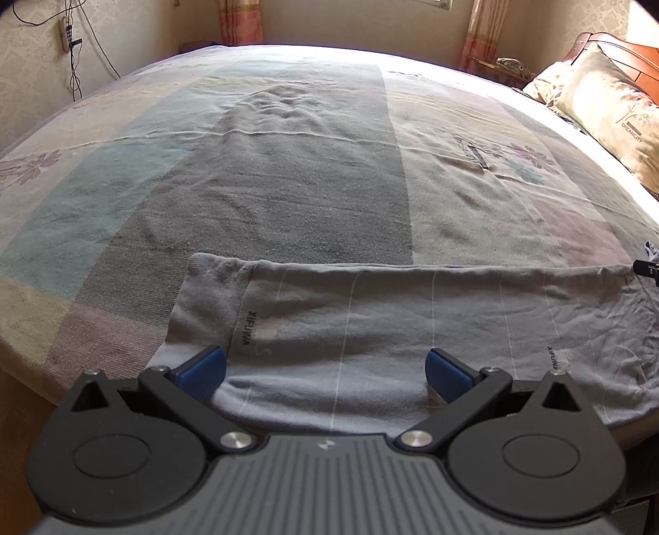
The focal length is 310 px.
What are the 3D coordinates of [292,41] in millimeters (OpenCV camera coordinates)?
(-267, -1877, 1897)

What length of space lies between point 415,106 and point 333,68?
1.078 ft

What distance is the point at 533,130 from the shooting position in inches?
21.41

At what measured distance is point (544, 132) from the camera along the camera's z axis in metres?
0.56

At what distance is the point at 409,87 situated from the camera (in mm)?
586

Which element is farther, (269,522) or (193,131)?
(193,131)

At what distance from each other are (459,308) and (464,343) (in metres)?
0.03

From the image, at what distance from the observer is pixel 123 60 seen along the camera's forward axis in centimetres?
119.4

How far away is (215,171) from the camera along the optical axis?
0.27 meters

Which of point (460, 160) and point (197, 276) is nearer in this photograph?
point (197, 276)

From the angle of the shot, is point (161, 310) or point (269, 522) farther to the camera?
point (161, 310)

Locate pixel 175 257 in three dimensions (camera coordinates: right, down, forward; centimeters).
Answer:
(-10.7, -1.5, 19.9)

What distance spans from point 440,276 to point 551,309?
0.10 m

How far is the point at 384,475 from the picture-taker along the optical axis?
0.05 meters

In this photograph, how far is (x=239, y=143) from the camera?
12.33 inches

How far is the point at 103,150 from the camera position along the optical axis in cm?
31.5

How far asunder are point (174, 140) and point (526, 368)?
420 mm

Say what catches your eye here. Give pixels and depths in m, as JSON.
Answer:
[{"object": "bed", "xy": [288, 164], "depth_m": 0.284}, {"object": "grey garment", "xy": [412, 324], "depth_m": 0.172}]
